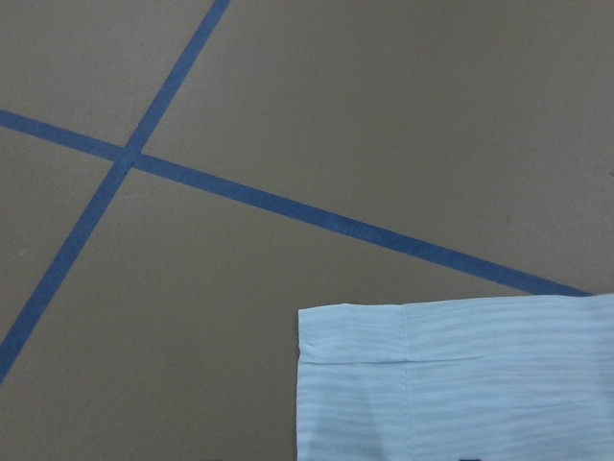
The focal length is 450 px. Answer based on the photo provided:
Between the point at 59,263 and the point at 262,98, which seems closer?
the point at 59,263

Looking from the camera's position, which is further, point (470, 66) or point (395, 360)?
point (470, 66)

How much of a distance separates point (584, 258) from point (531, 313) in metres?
0.04

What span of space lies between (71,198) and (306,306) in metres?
0.14

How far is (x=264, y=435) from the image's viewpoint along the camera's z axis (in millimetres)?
186

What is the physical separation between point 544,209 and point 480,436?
121mm

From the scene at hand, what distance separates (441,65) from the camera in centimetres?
27.9

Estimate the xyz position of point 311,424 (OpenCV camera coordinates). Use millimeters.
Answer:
(2, 80, 187)

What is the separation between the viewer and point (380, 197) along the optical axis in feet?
0.78

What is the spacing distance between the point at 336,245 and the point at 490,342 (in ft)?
0.28

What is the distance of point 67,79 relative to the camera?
26.9 centimetres

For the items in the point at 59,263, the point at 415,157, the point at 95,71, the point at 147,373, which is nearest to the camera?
the point at 147,373

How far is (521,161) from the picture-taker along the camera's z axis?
0.25 metres

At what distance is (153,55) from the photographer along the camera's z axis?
27.8 centimetres

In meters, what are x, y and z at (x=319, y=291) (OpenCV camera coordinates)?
(0.006, 0.028, 0.214)

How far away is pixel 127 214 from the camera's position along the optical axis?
0.23m

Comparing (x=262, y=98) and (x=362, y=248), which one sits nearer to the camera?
(x=362, y=248)

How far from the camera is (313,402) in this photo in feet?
0.63

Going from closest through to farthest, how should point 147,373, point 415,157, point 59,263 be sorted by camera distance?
point 147,373
point 59,263
point 415,157

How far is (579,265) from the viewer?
0.726 ft

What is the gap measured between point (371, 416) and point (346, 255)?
74mm

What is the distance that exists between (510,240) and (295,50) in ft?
0.56

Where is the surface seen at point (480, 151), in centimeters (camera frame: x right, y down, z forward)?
(9.7, -4.6, 25.1)
